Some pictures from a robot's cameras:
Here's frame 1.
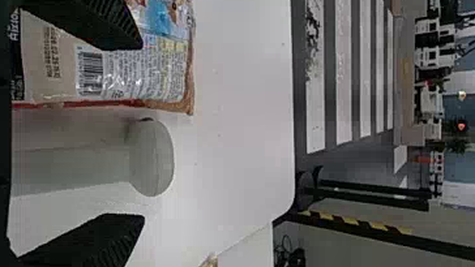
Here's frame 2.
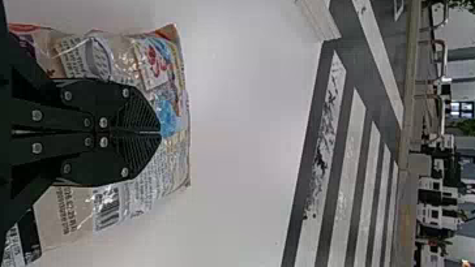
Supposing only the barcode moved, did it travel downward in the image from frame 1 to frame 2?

Yes

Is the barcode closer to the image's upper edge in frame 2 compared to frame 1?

No

